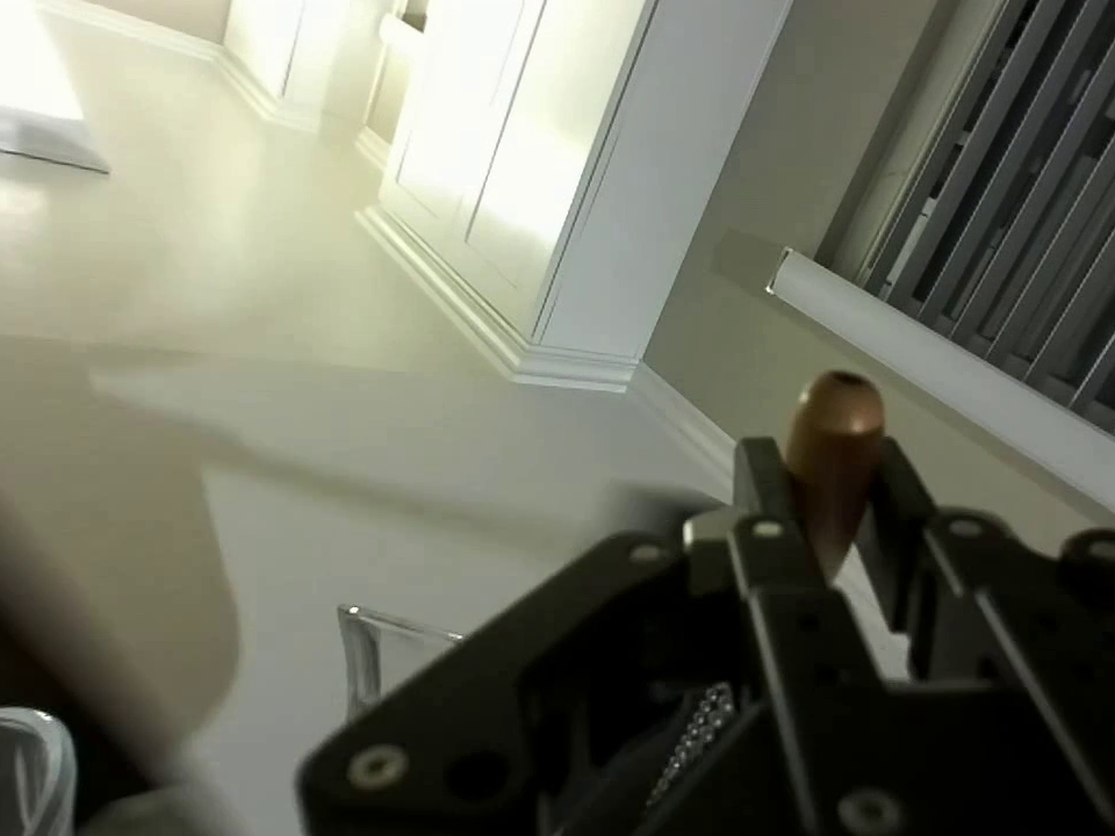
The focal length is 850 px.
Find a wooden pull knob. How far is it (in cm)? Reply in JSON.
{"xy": [833, 445], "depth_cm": 15.2}
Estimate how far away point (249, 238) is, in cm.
184.8
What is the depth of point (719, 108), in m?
1.769
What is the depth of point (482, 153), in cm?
196.3
